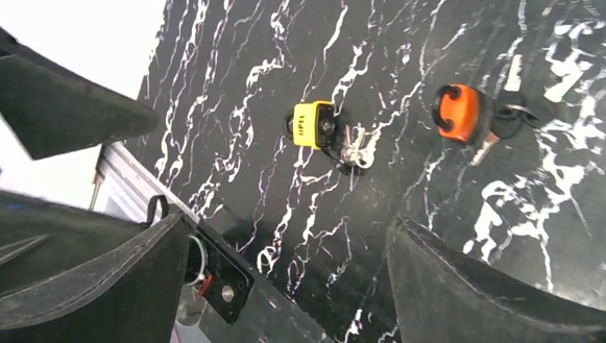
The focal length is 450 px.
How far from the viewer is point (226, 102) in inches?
23.33

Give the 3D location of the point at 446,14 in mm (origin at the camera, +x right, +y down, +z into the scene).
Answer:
(130, -143, 409)

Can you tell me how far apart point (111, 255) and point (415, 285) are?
0.244ft

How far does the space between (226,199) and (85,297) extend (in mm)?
506

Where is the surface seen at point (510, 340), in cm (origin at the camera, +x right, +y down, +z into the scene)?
(3.0, 2.5, 6.7)

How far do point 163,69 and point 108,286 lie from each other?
65.8 centimetres

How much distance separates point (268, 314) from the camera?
52.7 centimetres

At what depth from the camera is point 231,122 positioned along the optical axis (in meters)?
0.584

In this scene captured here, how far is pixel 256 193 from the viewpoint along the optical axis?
549mm

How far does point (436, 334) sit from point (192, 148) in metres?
0.571

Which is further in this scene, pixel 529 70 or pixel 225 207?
pixel 225 207

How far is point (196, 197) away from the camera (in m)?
0.622

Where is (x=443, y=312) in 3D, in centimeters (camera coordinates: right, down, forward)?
(2.9, 2.9, 9.5)

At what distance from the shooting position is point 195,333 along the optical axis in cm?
60.5

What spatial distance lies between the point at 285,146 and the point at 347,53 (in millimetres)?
126

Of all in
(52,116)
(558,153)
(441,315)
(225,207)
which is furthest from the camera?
(225,207)

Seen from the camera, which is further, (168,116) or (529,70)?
(168,116)

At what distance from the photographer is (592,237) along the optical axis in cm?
33.0

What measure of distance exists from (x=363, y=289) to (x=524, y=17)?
28.1 cm

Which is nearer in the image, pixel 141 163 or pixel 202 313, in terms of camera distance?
pixel 202 313

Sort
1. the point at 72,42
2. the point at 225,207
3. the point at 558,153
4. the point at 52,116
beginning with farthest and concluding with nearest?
the point at 72,42
the point at 225,207
the point at 558,153
the point at 52,116

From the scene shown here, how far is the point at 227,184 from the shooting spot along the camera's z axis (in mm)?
582

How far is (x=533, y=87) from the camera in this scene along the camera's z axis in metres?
0.360
